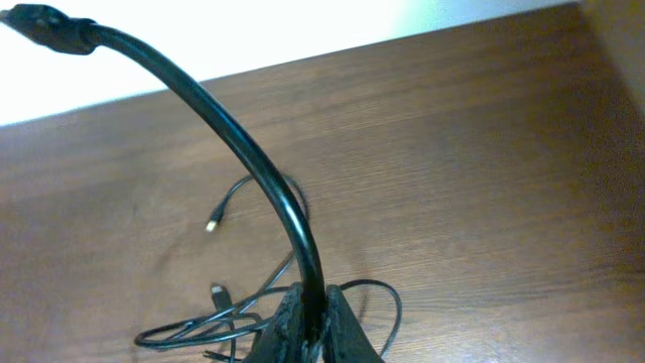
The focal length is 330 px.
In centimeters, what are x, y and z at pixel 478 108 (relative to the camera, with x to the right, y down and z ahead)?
(23.5, -10.7, 48.2)

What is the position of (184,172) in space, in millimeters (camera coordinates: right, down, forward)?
(-206, -12, 499)

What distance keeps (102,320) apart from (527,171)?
0.616m

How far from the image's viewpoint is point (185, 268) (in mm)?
453

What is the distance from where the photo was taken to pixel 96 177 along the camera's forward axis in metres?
0.513

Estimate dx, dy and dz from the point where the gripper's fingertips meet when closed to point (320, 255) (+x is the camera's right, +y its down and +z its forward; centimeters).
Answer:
(0.2, 6.6, 34.4)

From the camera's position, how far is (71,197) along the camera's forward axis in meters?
0.507

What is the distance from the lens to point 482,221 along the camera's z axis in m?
0.431

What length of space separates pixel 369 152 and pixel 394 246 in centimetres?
13.8

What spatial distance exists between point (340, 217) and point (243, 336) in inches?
7.79

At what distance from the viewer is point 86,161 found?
20.67 inches

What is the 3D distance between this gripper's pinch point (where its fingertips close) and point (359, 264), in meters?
0.348

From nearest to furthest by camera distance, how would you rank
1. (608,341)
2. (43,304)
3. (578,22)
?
1. (608,341)
2. (43,304)
3. (578,22)

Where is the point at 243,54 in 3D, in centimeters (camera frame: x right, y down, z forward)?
(-12.1, -19.9, 51.8)

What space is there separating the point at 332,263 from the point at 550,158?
33.3 centimetres

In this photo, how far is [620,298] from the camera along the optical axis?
0.387 metres

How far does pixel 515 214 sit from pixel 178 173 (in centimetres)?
48.2

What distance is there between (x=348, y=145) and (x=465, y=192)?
17.5 cm

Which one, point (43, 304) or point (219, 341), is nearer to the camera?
point (219, 341)

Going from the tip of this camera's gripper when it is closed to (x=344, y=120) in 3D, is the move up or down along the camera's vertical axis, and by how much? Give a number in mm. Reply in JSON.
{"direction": "up", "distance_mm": 126}

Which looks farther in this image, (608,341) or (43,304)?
(43,304)

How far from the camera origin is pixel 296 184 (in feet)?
1.557

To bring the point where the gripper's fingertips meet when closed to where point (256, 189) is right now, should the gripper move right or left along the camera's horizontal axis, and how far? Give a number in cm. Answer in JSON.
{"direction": "left", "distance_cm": 9.2}

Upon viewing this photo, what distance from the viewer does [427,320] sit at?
15.80 inches

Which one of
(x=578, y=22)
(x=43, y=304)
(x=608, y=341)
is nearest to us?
(x=608, y=341)

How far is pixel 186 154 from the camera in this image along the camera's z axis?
0.509 m

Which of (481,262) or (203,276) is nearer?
(481,262)
